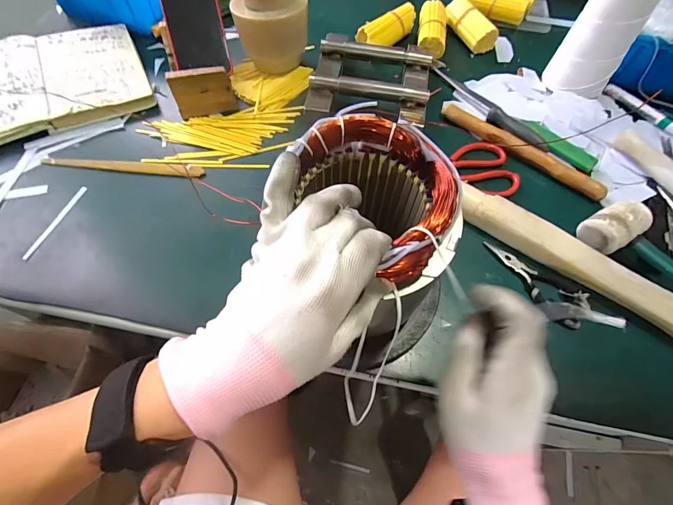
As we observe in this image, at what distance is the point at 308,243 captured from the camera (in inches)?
7.72

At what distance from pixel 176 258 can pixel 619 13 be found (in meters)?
0.681

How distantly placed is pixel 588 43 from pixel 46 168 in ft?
2.565

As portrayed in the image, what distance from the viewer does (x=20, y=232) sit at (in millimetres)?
408

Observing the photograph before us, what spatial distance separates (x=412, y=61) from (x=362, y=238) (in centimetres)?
45.8

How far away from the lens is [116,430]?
0.557 feet

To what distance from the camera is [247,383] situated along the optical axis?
0.178 m

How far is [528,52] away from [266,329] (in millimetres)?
702

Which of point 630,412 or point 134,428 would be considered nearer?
point 134,428

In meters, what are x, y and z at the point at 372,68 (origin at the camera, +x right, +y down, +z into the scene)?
(0.061, -0.313, 0.583)

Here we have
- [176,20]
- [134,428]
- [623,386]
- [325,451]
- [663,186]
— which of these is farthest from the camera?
[325,451]

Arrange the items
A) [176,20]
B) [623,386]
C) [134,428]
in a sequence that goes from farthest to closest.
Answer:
[176,20], [623,386], [134,428]

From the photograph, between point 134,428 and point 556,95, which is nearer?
point 134,428

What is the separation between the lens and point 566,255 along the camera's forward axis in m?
0.393

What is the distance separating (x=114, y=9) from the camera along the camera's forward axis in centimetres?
58.3

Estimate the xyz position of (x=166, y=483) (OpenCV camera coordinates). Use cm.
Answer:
(-24.7, 33.6, 49.9)

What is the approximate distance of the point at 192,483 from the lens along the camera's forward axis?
453 mm

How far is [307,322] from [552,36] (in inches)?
28.92

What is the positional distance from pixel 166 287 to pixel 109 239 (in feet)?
0.291

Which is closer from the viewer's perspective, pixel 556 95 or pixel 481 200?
pixel 481 200

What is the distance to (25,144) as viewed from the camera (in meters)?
0.467

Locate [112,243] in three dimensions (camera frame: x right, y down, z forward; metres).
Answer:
(-0.275, -0.011, 0.422)

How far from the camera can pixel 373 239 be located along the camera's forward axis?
0.205 meters
